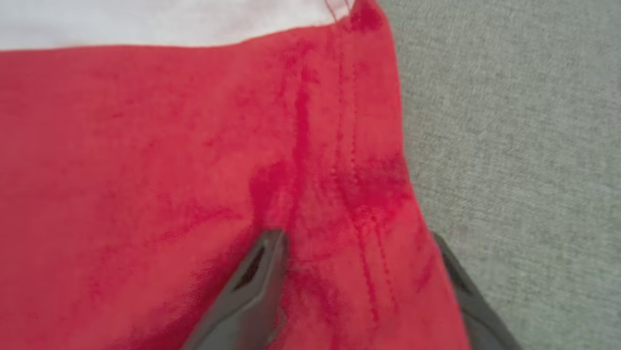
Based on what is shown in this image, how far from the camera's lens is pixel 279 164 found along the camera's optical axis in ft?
0.352

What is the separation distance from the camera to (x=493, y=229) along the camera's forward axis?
0.326 feet

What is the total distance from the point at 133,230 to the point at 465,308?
0.271 feet

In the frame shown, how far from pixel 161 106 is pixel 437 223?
8.8 cm

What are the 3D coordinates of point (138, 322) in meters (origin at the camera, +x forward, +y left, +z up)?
(0.086, 0.040, -0.034)

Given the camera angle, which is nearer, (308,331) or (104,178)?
(308,331)

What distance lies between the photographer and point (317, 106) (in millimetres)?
114

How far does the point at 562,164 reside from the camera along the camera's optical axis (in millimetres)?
109

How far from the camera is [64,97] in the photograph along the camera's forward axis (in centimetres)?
11.9

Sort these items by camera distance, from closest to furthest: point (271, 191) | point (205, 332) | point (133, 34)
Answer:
point (205, 332) → point (271, 191) → point (133, 34)

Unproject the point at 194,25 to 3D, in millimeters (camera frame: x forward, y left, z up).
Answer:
(130, 38, 49)

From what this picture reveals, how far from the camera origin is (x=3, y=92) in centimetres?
11.9

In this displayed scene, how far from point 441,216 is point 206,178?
65mm

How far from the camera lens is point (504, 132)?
116mm

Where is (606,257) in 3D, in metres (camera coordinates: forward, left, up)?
(0.094, -0.080, -0.022)

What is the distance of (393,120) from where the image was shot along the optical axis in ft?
0.353

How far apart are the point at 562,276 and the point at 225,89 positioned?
0.358 ft

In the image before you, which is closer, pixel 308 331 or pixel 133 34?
pixel 308 331

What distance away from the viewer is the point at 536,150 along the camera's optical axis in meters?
0.112

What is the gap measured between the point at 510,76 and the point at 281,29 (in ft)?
0.259

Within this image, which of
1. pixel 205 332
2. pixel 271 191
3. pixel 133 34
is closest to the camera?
pixel 205 332

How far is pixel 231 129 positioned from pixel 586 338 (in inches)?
4.29

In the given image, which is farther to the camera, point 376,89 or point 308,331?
point 376,89
